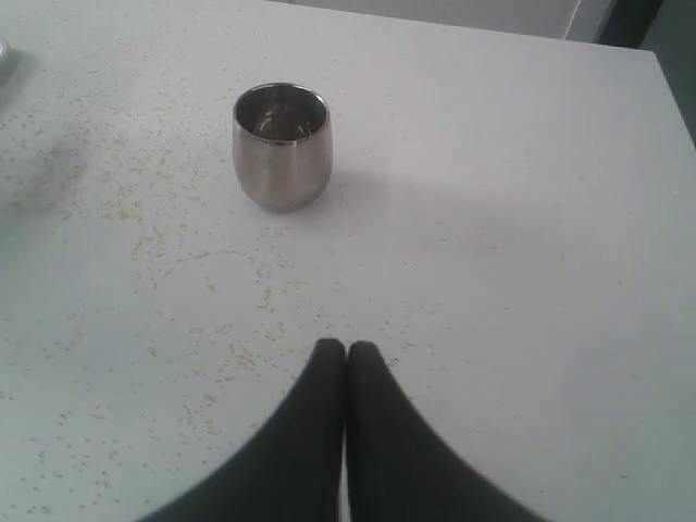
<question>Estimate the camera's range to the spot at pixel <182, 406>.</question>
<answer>I'd say 31.5 cm.</answer>
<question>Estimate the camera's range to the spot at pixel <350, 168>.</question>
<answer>I'd say 44.9 cm.</answer>
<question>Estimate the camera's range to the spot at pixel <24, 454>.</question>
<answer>I'd say 29.4 cm.</answer>
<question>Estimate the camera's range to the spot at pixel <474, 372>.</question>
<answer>I'd say 33.7 cm.</answer>
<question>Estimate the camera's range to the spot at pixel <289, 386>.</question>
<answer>I'd say 32.5 cm.</answer>
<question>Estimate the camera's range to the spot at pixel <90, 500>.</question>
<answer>I'd say 28.1 cm.</answer>
